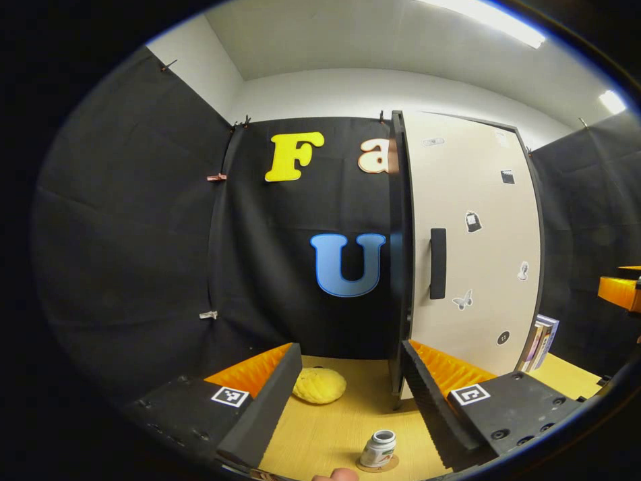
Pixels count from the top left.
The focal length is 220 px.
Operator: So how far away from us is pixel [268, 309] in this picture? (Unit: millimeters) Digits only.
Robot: 948
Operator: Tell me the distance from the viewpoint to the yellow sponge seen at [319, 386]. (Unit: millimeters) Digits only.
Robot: 526
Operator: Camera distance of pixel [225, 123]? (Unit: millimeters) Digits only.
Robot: 963
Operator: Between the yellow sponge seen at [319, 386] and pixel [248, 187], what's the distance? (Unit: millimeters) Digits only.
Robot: 986
